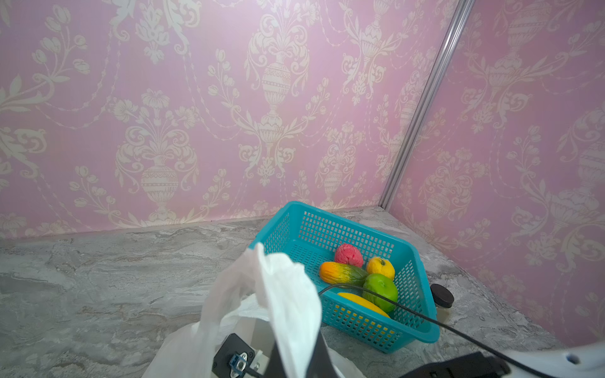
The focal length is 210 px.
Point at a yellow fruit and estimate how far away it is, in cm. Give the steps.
Location: (379, 265)
Edges: (367, 263), (394, 271)
Apparent size = sqrt((394 - 367)**2 + (271 - 263)**2) = 28 px
Real size ~ 6.5 cm
Depth = focal length * real size / apparent size = 210 * 6.5 / 28 = 48.8 cm
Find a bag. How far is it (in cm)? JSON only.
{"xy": [284, 303], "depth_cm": 8.2}
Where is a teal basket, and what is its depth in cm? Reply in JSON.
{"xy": [305, 232], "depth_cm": 61.7}
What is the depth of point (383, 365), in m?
0.38
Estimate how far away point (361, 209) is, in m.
0.90
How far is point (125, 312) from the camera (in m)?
0.37
